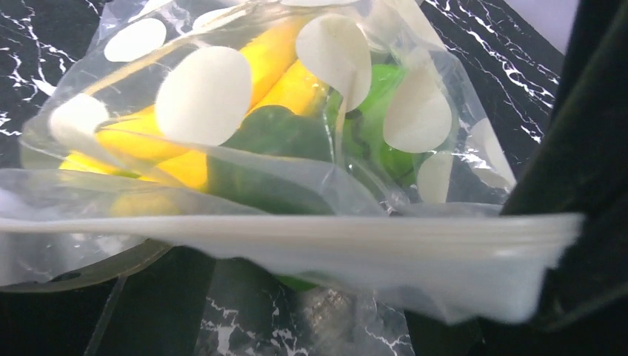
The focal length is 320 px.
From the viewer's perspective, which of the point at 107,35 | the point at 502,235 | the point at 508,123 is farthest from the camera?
the point at 508,123

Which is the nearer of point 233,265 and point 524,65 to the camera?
point 233,265

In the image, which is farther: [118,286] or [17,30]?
[17,30]

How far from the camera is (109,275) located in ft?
0.249

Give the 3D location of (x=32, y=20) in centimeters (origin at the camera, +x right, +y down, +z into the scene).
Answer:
(-18.3, -10.6, 21.0)

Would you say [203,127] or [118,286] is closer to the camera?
[118,286]

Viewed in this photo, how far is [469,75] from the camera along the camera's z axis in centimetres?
33.7

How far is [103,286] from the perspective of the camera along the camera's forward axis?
0.067 m

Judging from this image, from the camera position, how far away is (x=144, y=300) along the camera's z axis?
0.266ft

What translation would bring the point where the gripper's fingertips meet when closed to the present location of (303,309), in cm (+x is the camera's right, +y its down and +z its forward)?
(-0.1, 5.9, 4.2)

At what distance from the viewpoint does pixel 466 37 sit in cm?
36.4

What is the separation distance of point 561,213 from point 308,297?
0.575 feet

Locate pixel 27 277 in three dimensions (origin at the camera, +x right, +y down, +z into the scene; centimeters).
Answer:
(-13.8, 4.7, 15.6)

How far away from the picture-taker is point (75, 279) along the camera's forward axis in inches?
2.82

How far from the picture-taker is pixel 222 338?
172 millimetres

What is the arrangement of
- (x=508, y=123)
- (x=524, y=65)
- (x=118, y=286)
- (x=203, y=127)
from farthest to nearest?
1. (x=524, y=65)
2. (x=508, y=123)
3. (x=203, y=127)
4. (x=118, y=286)

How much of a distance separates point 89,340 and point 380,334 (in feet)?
0.577

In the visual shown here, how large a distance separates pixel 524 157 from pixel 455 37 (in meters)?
0.152

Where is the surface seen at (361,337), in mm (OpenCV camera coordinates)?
(33, 96, 195)

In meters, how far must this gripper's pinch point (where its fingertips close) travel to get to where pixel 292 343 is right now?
0.082

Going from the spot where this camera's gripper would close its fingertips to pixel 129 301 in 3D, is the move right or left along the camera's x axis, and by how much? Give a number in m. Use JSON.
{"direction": "left", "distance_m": 0.040}

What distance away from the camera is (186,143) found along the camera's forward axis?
94mm

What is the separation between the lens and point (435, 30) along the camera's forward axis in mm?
350

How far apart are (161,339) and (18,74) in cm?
20.2

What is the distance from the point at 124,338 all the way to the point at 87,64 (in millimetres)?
197

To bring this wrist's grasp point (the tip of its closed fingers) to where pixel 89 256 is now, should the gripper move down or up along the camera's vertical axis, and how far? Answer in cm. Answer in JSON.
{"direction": "down", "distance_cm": 2.2}
